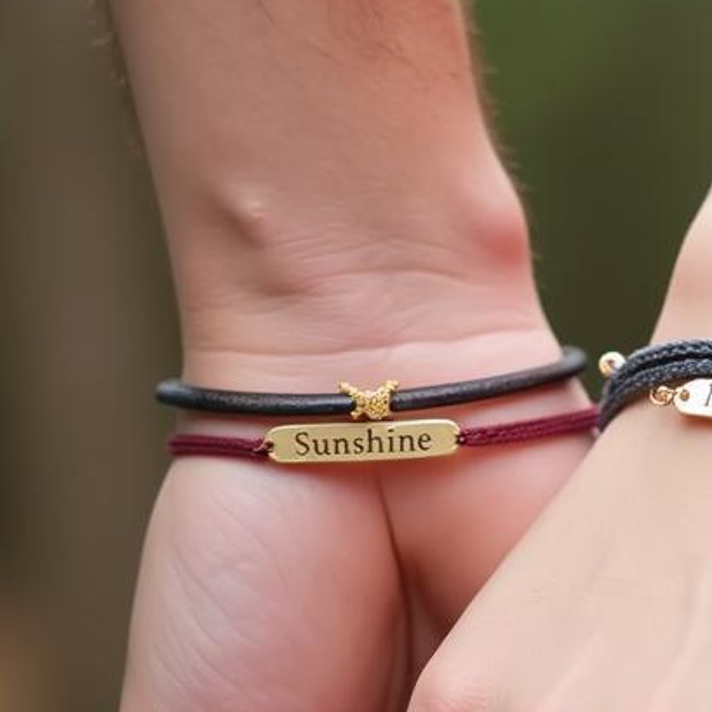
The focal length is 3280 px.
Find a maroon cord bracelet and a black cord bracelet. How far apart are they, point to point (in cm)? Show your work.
Maroon cord bracelet: at (378, 437), depth ≈ 51.2 cm
Black cord bracelet: at (376, 396), depth ≈ 51.3 cm
Gap in the image plane ≈ 0.7 cm
Depth gap = 51.3 − 51.2 = 0.1 cm
Distance = √(gap in the image plane² + depth gap²) = √(0.7² + 0.1²) = 0.7 cm
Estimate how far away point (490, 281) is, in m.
0.530
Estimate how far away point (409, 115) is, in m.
0.513
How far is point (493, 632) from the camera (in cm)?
45.4
